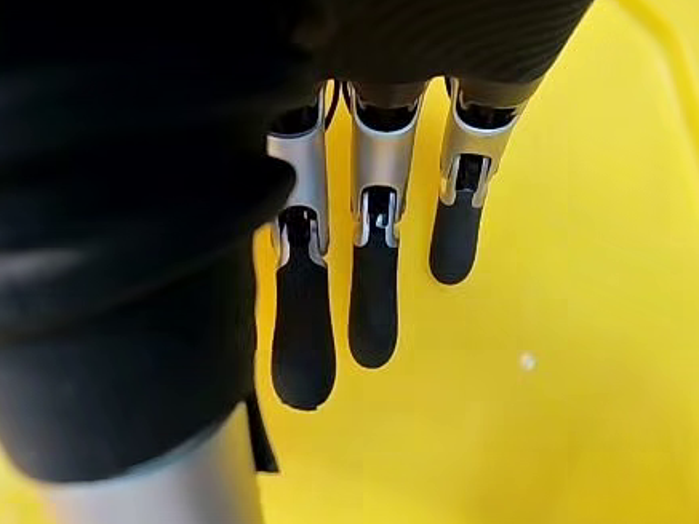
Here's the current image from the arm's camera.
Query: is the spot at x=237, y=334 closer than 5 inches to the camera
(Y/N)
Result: Y
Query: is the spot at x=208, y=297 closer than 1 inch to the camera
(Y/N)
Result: N
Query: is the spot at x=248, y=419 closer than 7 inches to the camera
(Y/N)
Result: Y
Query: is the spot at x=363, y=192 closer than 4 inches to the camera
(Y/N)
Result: N
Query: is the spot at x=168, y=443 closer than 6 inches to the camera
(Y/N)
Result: Y
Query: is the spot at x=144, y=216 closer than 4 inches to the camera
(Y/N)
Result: Y
